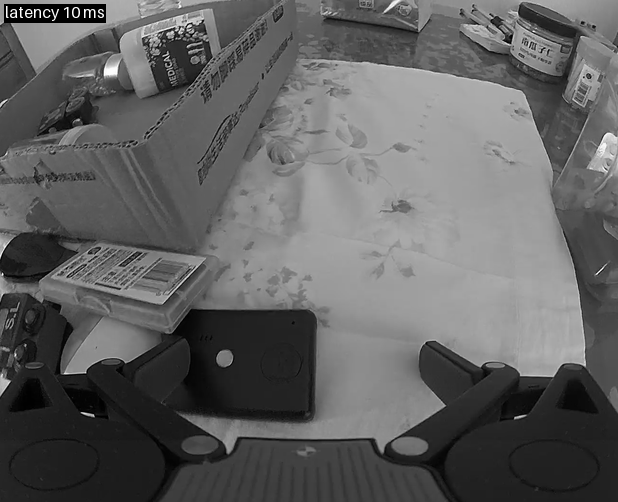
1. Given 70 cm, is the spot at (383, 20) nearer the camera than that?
yes
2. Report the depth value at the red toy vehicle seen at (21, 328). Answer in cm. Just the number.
14.1
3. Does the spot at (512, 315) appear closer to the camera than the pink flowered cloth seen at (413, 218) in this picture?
yes
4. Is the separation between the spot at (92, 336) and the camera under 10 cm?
no
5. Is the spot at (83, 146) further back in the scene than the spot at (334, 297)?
no
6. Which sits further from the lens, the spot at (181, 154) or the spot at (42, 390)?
spot at (181, 154)
